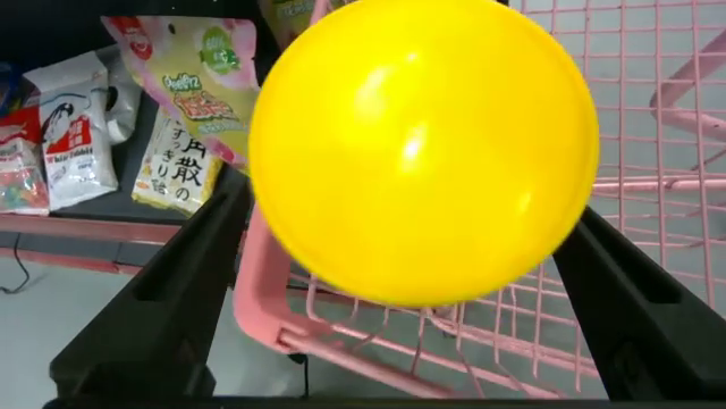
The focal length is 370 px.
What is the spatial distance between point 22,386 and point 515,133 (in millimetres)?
1547

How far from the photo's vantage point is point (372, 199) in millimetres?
67

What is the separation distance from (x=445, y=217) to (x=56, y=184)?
0.677 metres

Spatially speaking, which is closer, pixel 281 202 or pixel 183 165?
pixel 281 202

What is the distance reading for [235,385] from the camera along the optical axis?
3.118 feet

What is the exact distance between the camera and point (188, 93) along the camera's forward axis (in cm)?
32.9

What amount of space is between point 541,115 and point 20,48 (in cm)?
89.4

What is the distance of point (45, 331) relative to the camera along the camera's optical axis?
1.109m

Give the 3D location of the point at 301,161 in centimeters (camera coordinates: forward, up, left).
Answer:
(7.2, 0.8, 1.1)

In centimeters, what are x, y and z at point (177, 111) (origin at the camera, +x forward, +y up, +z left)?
(37.0, 9.2, 18.2)

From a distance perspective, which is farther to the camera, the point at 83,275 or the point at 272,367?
the point at 83,275

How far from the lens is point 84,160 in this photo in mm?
530

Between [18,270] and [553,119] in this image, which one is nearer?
[553,119]

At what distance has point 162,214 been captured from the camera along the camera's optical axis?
48.9 centimetres

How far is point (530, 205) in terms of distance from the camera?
6.4 centimetres

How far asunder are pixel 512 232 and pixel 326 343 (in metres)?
0.119

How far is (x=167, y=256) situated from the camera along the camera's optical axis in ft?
0.285
